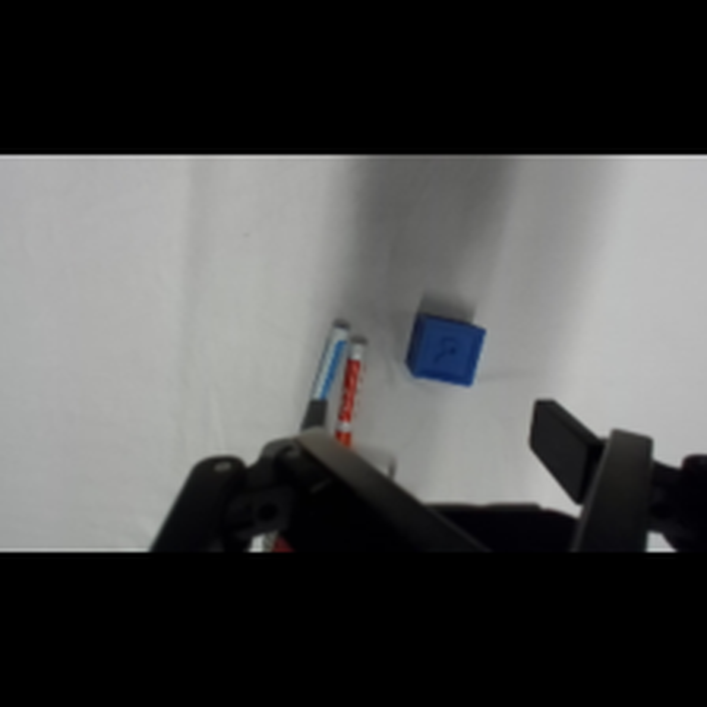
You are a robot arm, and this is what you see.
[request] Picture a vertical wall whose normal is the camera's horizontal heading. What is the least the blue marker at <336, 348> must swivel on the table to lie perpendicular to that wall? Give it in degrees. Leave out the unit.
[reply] 20
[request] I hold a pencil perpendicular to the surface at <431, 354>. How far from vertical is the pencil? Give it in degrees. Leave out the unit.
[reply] 3
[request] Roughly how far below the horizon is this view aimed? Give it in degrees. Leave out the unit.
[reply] 80
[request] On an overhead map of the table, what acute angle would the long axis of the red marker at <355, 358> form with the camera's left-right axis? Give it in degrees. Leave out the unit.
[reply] 82
